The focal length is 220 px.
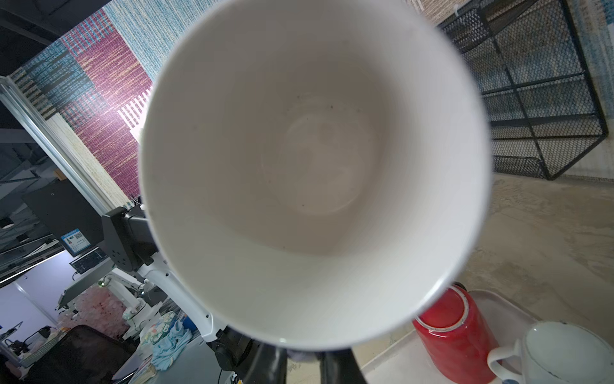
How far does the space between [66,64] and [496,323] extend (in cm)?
112.9

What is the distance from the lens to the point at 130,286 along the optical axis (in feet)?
3.775

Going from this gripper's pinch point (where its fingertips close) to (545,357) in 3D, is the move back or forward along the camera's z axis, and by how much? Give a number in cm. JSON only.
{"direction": "forward", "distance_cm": 9.3}

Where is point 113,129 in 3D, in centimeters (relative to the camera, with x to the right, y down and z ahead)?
(-58.4, -17.3, 65.9)

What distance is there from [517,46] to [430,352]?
54.8 cm

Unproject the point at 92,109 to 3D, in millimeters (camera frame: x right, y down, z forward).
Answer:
(-629, -224, 642)

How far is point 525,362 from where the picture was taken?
0.659 ft

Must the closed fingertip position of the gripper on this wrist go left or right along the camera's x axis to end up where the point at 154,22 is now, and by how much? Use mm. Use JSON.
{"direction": "left", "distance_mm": 430}

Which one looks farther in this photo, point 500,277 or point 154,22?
point 154,22

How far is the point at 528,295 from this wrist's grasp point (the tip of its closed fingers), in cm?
42.0

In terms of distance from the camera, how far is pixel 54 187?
0.702 meters

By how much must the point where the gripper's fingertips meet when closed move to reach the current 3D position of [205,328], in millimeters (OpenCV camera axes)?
(-203, 214, 348)

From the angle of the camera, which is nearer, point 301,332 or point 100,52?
point 301,332

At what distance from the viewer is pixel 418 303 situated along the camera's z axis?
0.057 m

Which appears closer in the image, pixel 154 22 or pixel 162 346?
pixel 154 22

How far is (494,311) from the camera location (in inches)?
12.99

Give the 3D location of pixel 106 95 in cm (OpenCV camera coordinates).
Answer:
(-58.6, -26.3, 64.0)

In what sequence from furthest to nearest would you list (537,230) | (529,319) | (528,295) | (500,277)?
(537,230) > (500,277) > (528,295) > (529,319)

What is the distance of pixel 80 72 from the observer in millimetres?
620

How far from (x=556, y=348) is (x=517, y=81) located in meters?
0.487

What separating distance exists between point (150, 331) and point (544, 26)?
1389mm

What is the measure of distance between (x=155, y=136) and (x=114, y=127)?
823mm

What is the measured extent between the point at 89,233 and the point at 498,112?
128.6cm

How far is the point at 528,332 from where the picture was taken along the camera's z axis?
208 millimetres

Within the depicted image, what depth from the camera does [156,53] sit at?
63.5cm

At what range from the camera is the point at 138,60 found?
63.3cm

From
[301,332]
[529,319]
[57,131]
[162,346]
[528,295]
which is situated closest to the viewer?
[301,332]
